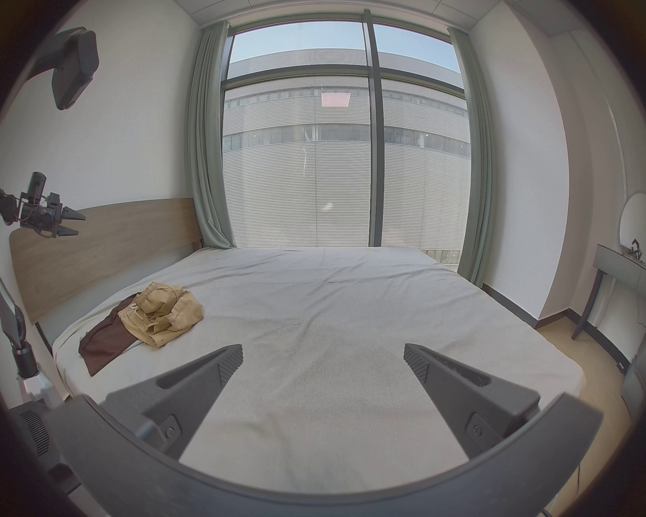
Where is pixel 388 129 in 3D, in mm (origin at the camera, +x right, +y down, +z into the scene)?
(558, -1099, 1217)

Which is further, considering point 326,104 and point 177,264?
point 326,104

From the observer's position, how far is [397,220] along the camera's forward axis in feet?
4.712

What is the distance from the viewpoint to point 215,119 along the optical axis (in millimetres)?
1086

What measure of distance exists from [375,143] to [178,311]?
1.633 meters

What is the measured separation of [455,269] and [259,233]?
2.005 m

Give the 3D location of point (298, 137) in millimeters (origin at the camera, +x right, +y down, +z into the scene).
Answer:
(-212, -1061, 1339)

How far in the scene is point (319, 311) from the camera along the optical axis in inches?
23.33

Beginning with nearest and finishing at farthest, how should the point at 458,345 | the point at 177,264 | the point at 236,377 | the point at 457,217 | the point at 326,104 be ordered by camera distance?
the point at 236,377 → the point at 458,345 → the point at 177,264 → the point at 326,104 → the point at 457,217

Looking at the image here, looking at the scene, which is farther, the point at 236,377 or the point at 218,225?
the point at 218,225

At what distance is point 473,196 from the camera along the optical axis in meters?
1.192

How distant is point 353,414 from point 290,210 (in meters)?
1.507

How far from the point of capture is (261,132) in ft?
4.334

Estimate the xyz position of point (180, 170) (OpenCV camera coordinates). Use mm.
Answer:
(-1254, -779, 1164)

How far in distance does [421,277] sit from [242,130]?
73.54 inches

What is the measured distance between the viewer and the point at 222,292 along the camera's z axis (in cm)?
70.3

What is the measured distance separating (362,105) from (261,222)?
1436 mm

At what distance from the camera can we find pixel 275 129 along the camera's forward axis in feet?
4.312

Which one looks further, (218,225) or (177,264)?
(218,225)

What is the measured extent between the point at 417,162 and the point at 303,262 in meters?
1.286

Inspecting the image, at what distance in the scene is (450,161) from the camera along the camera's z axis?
1.249 metres

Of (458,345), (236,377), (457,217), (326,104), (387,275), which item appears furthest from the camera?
(457,217)

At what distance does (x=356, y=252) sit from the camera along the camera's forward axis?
1.292 metres
